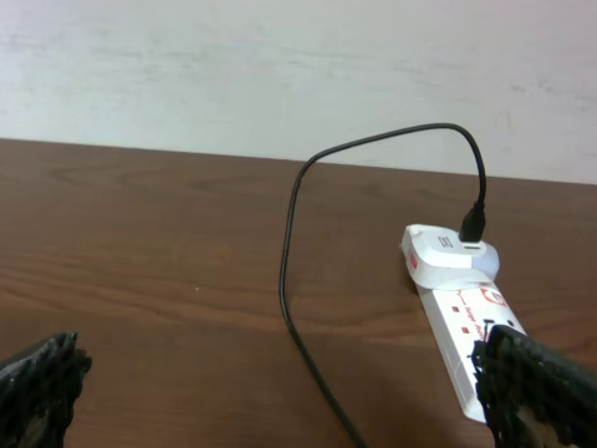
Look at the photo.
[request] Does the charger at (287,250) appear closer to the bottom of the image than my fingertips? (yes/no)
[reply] No.
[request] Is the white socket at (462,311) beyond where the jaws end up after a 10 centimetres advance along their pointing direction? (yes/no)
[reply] Yes.
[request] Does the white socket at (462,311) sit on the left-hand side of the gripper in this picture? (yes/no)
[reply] No.
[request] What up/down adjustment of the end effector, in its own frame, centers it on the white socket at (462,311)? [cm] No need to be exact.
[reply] 12 centimetres down.
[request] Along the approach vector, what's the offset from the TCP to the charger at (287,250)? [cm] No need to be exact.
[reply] 29 centimetres.
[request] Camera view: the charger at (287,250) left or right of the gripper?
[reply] Right.
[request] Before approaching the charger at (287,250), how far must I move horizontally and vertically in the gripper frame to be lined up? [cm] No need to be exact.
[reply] 2 centimetres right, 13 centimetres down.
